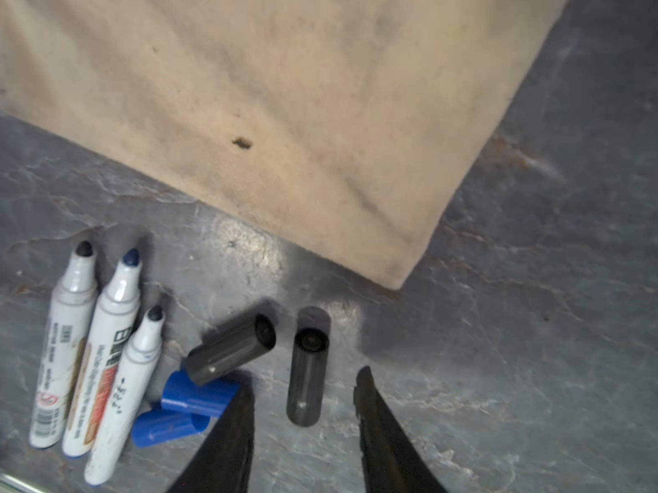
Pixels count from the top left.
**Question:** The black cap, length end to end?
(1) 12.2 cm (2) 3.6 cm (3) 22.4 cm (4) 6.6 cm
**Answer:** (2)

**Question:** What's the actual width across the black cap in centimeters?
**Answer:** 1.3 cm

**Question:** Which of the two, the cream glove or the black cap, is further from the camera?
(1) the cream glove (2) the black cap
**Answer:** (2)

